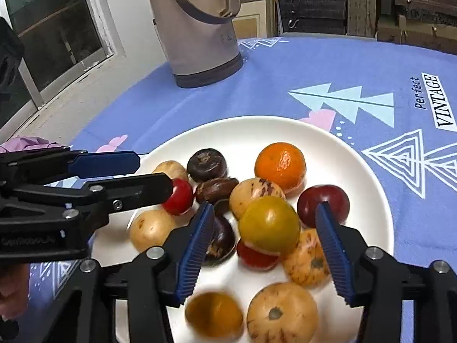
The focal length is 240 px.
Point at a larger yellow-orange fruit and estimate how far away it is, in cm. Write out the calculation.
Location: (281, 163)
Edges: (260, 152), (304, 178)
Apparent size = √((304 - 260)² + (178 - 152)²) = 51 px
Physical size ≈ 4.3 cm
Depth = focal length · physical size / apparent size = 240 · 4.3 / 51 = 20.2 cm
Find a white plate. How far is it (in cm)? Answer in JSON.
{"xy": [324, 154], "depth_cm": 21.9}
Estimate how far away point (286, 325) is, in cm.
10.5
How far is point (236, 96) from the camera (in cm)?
38.5
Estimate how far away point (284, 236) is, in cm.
12.8
